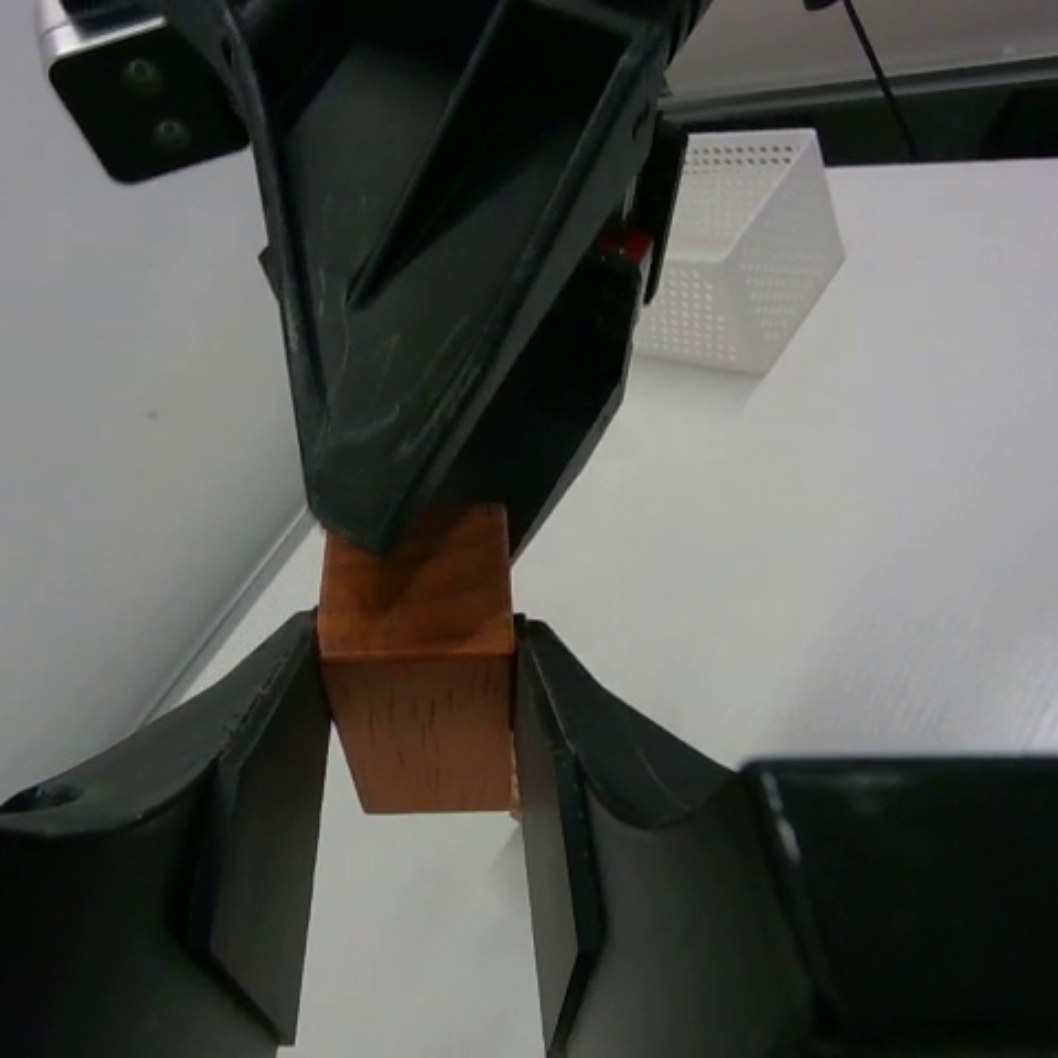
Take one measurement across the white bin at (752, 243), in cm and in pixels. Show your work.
True span ≈ 15.7 cm
Opposite edges: (719, 366), (786, 131)
Span in pixels = sqrt((786 - 719)^2 + (366 - 131)^2) = 244 px
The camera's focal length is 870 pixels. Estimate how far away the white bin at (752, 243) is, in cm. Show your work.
Depth = focal length * true span / span in pixels = 870 * 15.7 / 244 = 56.0 cm
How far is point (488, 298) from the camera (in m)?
0.12
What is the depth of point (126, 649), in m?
0.71
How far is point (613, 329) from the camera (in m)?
0.19
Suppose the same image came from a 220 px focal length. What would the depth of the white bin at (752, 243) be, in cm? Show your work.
Depth = focal length * true span / span in pixels = 220 * 15.7 / 244 = 14.2 cm
